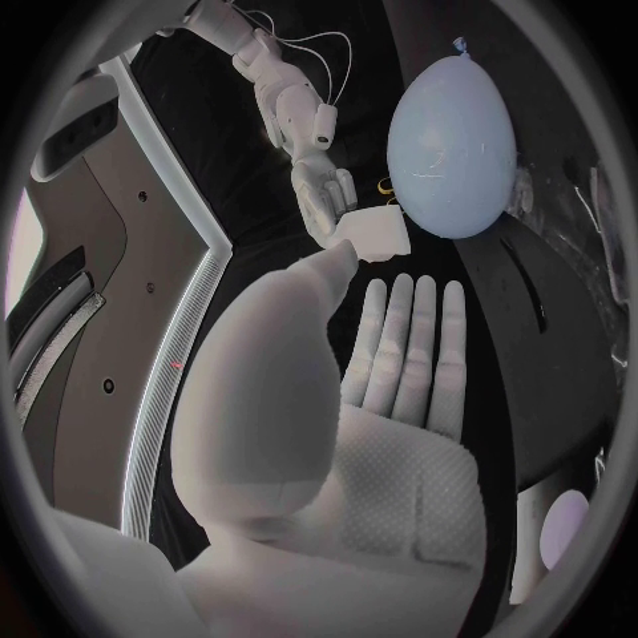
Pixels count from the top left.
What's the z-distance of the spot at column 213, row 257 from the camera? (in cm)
138
